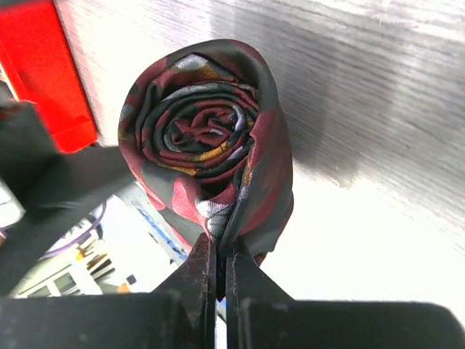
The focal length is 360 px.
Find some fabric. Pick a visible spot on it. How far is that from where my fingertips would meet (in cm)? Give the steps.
Where the fingertips would meet: at (224, 243), depth ~ 14.9 cm
Fabric: at (205, 146), depth ~ 13.6 cm
Ahead = object depth - fingertip depth = 13.6 - 14.9 = -1.3 cm
Right of the fingertips ~ -0.7 cm
Down from the fingertips ~ -3.8 cm
Straight-line distance = sqrt(ahead**2 + right**2 + down**2) = sqrt((-1.3)**2 + (-0.7)**2 + (-3.8)**2) = 4.1 cm
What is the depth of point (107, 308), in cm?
3.4
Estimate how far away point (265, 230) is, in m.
0.138
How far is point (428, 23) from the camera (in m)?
0.107
